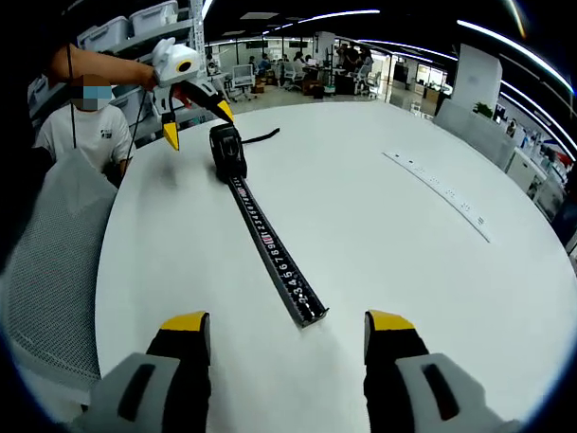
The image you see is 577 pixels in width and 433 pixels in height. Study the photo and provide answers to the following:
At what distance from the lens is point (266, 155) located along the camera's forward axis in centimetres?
37.8

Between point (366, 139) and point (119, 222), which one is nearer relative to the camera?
point (119, 222)

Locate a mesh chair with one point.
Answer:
[49,261]

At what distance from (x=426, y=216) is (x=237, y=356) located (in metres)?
0.309

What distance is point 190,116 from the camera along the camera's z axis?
34.64 inches

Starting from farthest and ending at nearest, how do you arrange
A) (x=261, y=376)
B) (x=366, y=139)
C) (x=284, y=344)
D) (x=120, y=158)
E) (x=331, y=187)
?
(x=120, y=158), (x=366, y=139), (x=331, y=187), (x=284, y=344), (x=261, y=376)

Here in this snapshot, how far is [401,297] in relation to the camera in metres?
0.174

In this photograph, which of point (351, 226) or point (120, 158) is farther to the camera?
point (120, 158)

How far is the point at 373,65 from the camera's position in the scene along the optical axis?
4077 millimetres

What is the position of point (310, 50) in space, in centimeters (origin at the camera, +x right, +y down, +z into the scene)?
(62.1, -473.7, 424.5)

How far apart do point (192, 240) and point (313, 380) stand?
0.679 feet

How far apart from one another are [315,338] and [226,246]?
14.1 cm

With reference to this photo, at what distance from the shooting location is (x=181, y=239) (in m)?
0.233

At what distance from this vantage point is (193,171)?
35.3 centimetres

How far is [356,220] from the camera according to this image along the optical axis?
253 mm

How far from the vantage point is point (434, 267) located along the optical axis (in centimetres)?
19.4

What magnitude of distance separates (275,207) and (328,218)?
0.072 meters

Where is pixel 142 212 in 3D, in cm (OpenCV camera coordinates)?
(-24.5, -0.7, 27.2)
